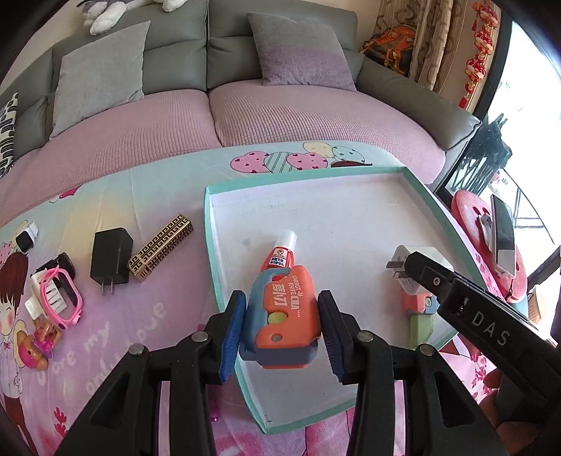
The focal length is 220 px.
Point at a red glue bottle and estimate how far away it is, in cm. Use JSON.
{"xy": [281, 257], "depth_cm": 18.3}
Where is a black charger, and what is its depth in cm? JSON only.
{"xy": [112, 252], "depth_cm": 16.3}
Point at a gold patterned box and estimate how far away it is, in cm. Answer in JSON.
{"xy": [143, 263], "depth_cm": 17.3}
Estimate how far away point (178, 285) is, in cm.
18.1
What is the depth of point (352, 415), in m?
0.129
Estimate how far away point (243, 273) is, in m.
0.194
